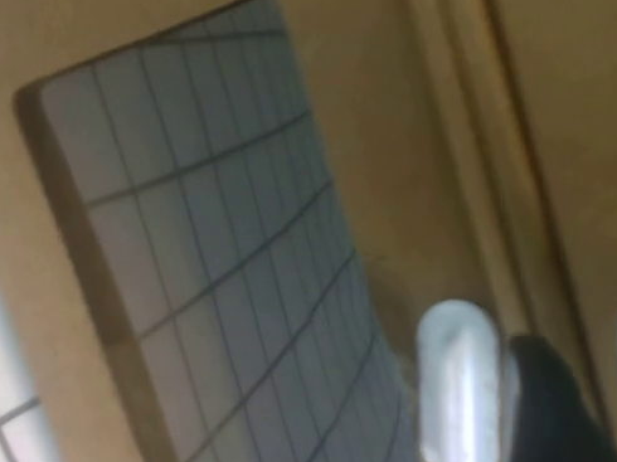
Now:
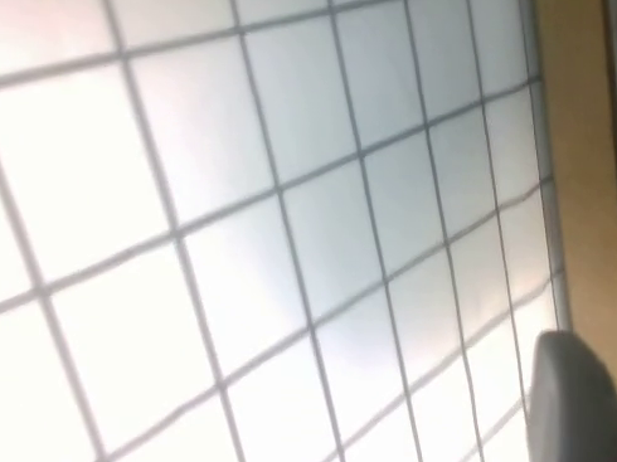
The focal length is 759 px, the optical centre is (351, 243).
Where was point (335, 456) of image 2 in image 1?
out of view
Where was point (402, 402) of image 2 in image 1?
out of view
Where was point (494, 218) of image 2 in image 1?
out of view
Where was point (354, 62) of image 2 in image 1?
out of view
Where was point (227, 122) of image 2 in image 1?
out of view
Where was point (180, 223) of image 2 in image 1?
out of view
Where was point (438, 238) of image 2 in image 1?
out of view
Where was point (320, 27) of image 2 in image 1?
out of view
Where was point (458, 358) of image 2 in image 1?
out of view
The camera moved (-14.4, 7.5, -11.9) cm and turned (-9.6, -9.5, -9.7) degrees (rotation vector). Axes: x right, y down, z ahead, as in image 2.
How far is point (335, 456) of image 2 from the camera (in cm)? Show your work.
Match in image 1: out of view, so can't triangulate
Estimated depth ≈ 26.7 cm
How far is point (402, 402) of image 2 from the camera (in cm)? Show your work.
Match in image 1: out of view, so can't triangulate
Estimated depth ≈ 29.3 cm
